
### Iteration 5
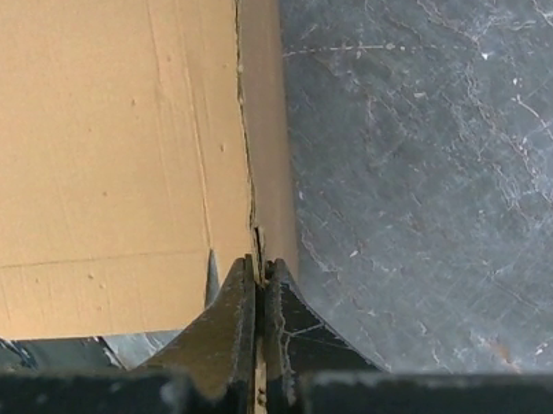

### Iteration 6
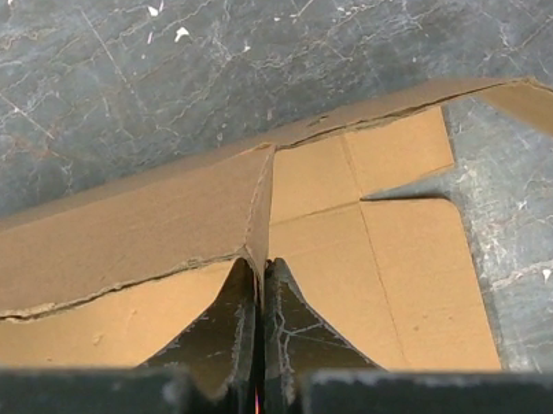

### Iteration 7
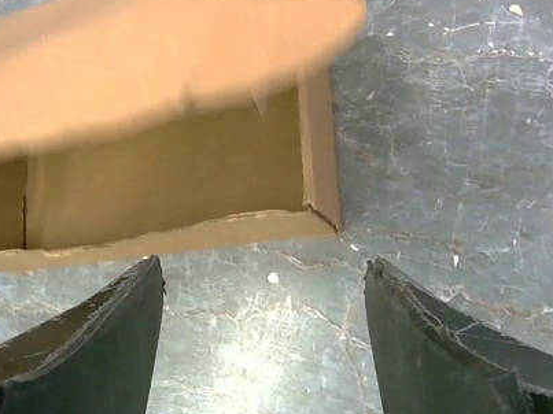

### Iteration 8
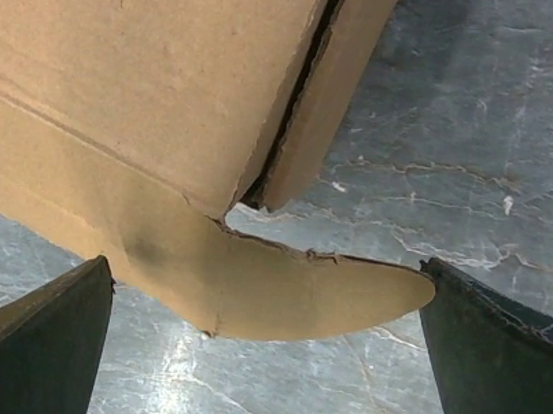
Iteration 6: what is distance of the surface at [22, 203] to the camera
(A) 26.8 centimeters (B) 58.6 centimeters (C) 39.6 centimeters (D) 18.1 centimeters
(C)

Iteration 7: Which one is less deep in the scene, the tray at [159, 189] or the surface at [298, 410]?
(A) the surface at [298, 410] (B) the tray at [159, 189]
(A)

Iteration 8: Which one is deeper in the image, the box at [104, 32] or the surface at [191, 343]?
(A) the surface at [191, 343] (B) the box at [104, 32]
(A)

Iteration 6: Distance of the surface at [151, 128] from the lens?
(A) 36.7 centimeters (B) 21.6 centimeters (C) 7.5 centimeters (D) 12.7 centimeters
(A)

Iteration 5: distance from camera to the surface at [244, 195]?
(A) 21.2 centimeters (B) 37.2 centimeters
(B)

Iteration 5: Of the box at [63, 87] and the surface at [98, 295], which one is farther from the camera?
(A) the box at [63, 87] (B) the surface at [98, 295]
(B)

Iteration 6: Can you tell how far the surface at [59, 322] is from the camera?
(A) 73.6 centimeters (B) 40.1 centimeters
(B)

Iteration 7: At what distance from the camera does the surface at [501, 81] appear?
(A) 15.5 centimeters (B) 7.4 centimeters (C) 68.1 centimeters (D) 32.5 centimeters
(D)

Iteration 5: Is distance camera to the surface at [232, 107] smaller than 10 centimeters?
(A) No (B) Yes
(A)

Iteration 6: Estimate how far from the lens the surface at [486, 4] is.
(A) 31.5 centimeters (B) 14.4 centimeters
(A)

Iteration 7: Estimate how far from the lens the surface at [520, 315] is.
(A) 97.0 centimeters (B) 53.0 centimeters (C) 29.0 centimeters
(C)

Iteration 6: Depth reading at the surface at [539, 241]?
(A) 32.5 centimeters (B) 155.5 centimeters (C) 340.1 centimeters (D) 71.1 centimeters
(A)

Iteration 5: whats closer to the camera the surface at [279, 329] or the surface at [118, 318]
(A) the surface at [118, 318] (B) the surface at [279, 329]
(B)

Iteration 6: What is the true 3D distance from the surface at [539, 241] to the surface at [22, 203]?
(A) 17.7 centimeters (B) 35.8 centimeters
(B)

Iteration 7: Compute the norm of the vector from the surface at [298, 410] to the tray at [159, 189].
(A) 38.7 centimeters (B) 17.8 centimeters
(B)

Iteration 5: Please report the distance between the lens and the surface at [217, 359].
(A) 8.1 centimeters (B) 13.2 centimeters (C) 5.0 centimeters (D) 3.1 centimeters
(A)

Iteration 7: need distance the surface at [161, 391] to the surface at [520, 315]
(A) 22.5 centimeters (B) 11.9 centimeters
(A)

